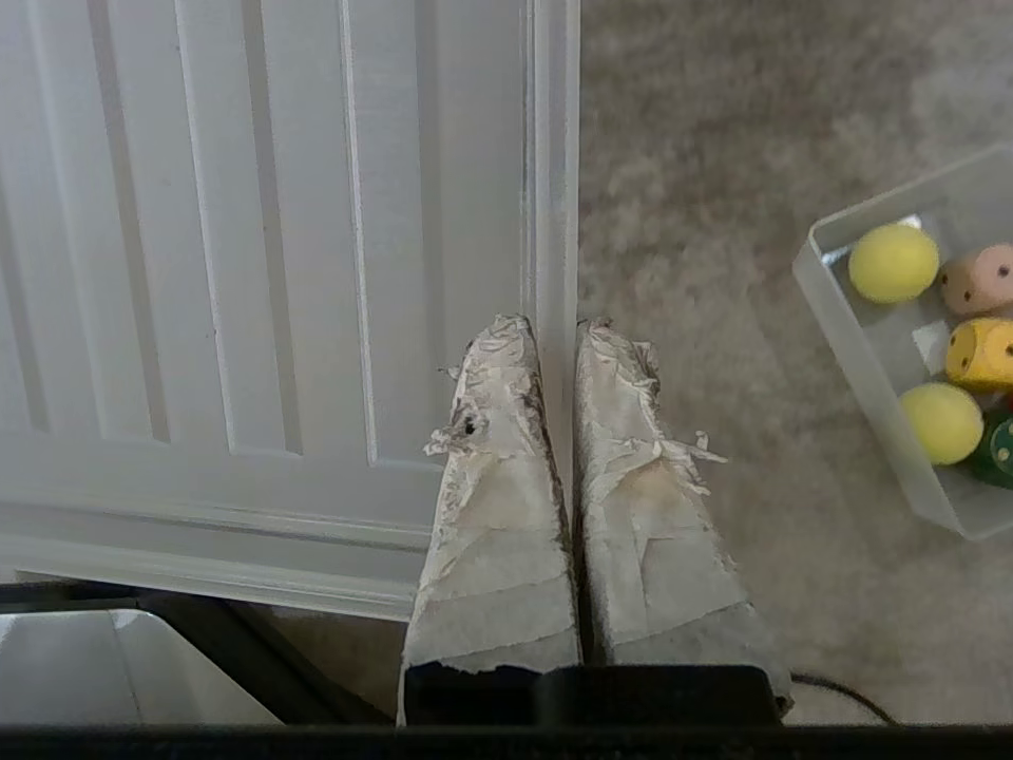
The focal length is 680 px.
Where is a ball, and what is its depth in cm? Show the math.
Pixel: (893, 262)
Edge pixels: (893, 224), (893, 303)
Size in pixels = 303 − 224 = 79 px
Real size ≈ 6.3 cm
Distance from the camera = focal length × real size ÷ size in pixels = 680 × 6.3 ÷ 79 = 54.2 cm
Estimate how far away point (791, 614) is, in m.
0.565
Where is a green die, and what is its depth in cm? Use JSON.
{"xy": [1010, 460], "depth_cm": 51.4}
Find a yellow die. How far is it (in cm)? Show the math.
Pixel: (995, 344)
Edge pixels: (994, 318), (994, 390)
Size in pixels = 390 − 318 = 72 px
Real size ≈ 5.7 cm
Distance from the camera = focal length × real size ÷ size in pixels = 680 × 5.7 ÷ 72 = 53.8 cm
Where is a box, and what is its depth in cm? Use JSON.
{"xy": [977, 204], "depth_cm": 53.5}
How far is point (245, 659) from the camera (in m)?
0.384
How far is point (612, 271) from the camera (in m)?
0.616
